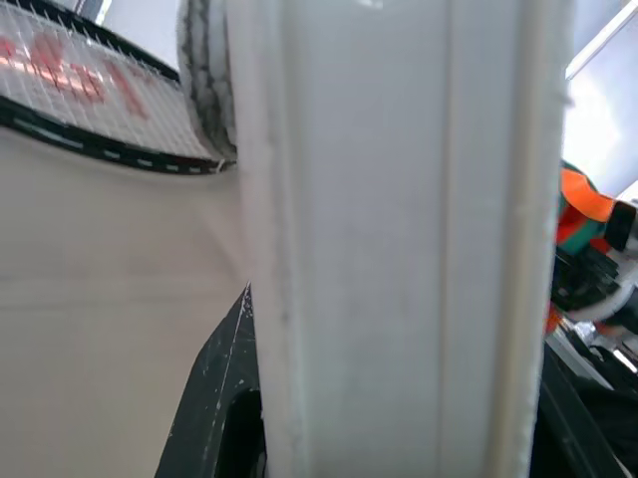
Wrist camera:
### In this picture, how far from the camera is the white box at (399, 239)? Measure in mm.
57

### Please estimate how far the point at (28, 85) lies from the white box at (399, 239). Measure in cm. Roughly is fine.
42

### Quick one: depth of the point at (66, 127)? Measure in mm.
308

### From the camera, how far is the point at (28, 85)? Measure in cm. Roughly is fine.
35

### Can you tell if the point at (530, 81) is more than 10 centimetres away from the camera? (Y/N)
N

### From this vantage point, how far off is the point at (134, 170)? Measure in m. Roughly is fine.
0.36

